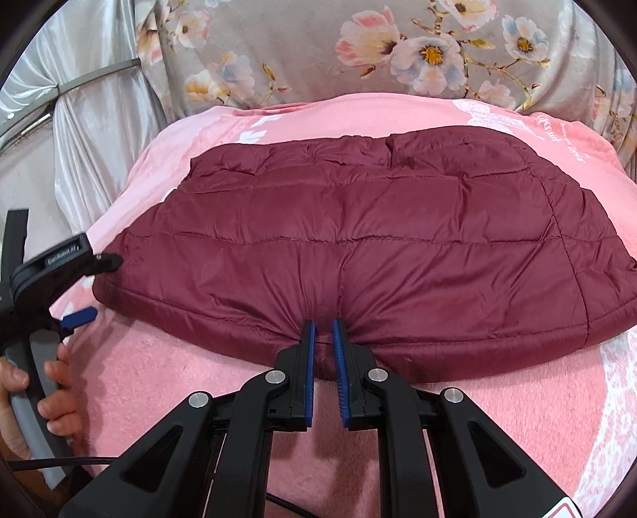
3D dist pixel 243,83 to pixel 436,293 = 82.8 cm.
3D dist pixel 129,157 to pixel 407,228 = 87.0 cm.
3D dist pixel 478,374 to pixel 398,99 = 67.2 cm.
nearer of pixel 129,242 and pixel 436,293 = Pixel 436,293.
depth reading for pixel 243,83 = 59.4 cm.
pixel 407,228 observed depth = 13.5 cm.
pixel 478,374/pixel 129,157 farther from lens = Pixel 129,157.
